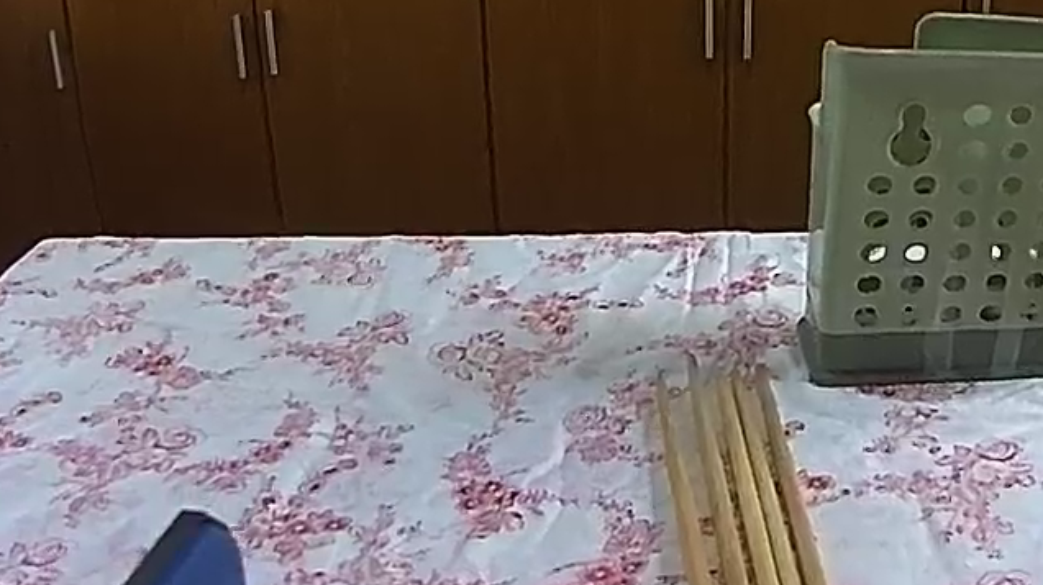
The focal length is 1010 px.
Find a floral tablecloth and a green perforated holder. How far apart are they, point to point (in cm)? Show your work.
Floral tablecloth: at (378, 487), depth ≈ 34.3 cm
Green perforated holder: at (971, 200), depth ≈ 37.6 cm
Gap across the image ≈ 24.3 cm
Depth gap = 37.6 - 34.3 = 3.3 cm
Total distance = √(gap across the image² + depth gap²) = √(24.3² + 3.3²) = 24.5 cm
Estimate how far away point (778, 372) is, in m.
0.417
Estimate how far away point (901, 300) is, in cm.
39.6
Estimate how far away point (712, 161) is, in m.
1.591
